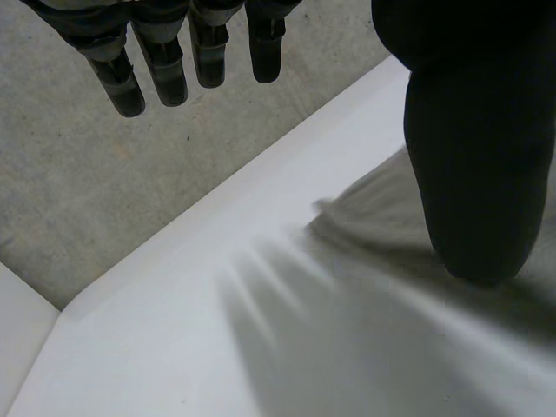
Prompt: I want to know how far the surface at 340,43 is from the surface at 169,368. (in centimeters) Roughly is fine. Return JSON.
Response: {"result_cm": 64}

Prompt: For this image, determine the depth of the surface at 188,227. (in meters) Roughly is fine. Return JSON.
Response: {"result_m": 0.52}

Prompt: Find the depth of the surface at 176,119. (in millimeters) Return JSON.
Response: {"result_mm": 591}

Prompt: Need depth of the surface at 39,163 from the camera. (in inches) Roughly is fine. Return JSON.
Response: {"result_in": 21}

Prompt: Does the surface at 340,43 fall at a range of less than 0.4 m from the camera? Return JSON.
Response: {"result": false}

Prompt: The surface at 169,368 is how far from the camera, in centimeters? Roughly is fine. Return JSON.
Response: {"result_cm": 24}

